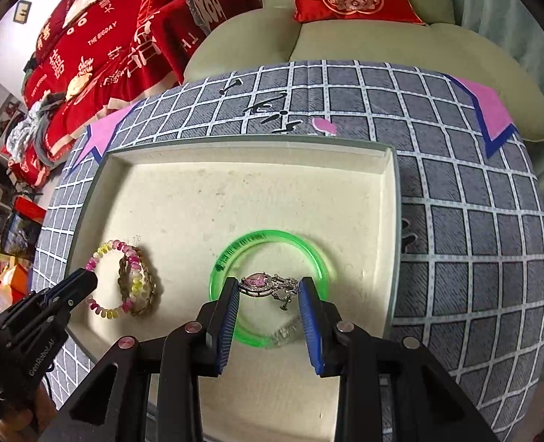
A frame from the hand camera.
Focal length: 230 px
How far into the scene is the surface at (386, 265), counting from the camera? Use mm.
It's about 118 mm away.
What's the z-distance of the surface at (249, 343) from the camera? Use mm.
About 127 mm from the camera.
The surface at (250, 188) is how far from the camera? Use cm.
Close to 17.8 cm.
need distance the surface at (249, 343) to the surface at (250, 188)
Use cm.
Approximately 11.4 cm.
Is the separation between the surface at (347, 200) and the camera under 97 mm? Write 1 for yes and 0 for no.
0
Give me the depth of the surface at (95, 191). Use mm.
Around 202 mm.
